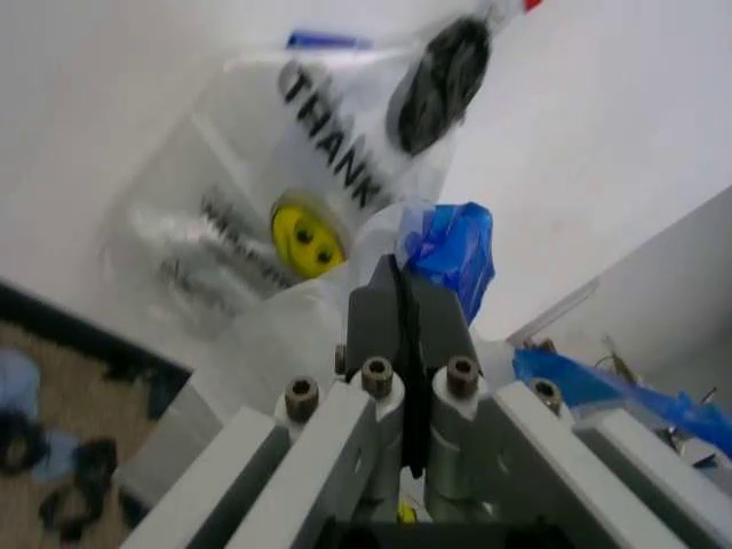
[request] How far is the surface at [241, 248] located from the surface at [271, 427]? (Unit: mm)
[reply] 362 millimetres
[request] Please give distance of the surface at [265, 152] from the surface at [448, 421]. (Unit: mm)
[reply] 336 millimetres
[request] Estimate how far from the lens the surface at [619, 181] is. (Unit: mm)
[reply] 569 millimetres
